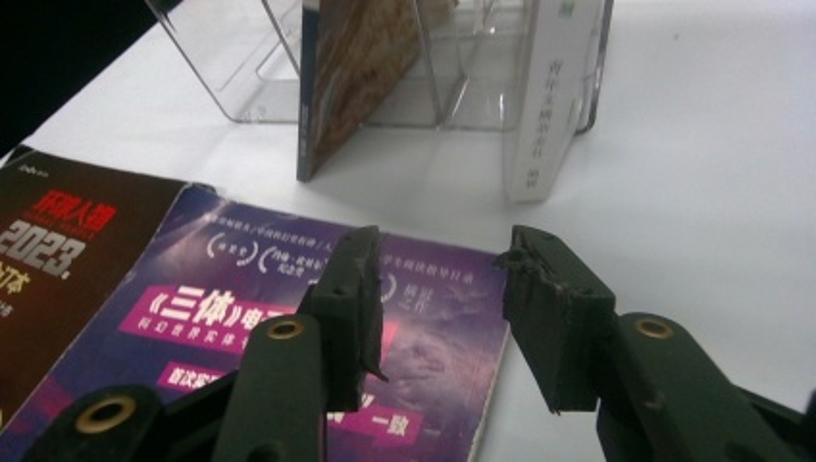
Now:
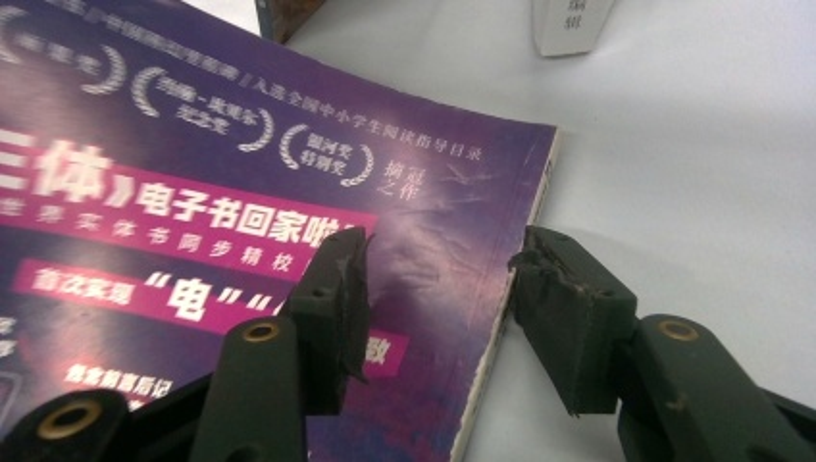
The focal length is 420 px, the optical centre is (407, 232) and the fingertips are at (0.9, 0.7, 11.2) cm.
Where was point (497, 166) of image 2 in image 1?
[484, 287]
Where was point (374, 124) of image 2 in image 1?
[397, 260]
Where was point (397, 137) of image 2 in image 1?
[413, 268]
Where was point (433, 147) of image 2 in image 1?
[439, 274]
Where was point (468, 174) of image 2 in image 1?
[463, 293]
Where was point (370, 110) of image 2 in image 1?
[395, 251]
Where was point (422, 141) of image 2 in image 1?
[430, 270]
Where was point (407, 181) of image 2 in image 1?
[419, 298]
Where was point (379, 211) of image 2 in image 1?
[400, 321]
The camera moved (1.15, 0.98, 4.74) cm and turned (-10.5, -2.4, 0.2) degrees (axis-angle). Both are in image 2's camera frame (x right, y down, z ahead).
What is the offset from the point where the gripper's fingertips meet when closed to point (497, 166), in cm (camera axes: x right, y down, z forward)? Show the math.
Match in image 1: (484, 287)
Lens distortion: small
Without the rotation = (484, 287) rotated by (10.5, 2.4, -0.2) degrees = (502, 210)
Parallax in y = 210 - 166 = 44 px
Pixels from centre = 210 - 232 = -22 px
Depth = (focal length · move down - pixels from centre · move ahead) / parallax = (420 · 0.98 - (-22) · 4.74) / 44 = (411.6 - (-104.28)) / 44 = 515.88 / 44 = 11.7 cm
Right of the camera = (x - centre x) · depth / focal length = (497 - 407) · 11.7 / 420 = 2.5 cm
Down from the camera = (y - centre y) · depth / focal length = (166 - 232) · 11.7 / 420 = -1.8 cm
From the fingertips = (right, down, depth) - fingertips = (2.5, -1.8, 11.7) - (0.9, 0.7, 11.2) = (1.6, -2.5, 0.5) cm
Between the fingers? no
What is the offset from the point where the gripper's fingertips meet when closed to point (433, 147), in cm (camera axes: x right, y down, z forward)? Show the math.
Match in image 1: (439, 274)
Lens distortion: small
Without the rotation = (439, 274) rotated by (10.5, 2.4, -0.2) degrees = (457, 197)
Parallax in y = 197 - 147 = 50 px
Pixels from centre = 197 - 232 = -35 px
Depth = (focal length · move down - pixels from centre · move ahead) / parallax = (420 · 0.98 - (-35) · 4.74) / 50 = (411.6 - (-165.9)) / 50 = 577.5 / 50 = 11.6 cm
Right of the camera = (x - centre x) · depth / focal length = (433 - 407) · 11.6 / 420 = 0.7 cm
Down from the camera = (y - centre y) · depth / focal length = (147 - 232) · 11.6 / 420 = -2.3 cm
From the fingertips = (right, down, depth) - fingertips = (0.7, -2.3, 11.6) - (0.9, 0.7, 11.2) = (-0.2, -3.0, 0.4) cm
Between the fingers? no
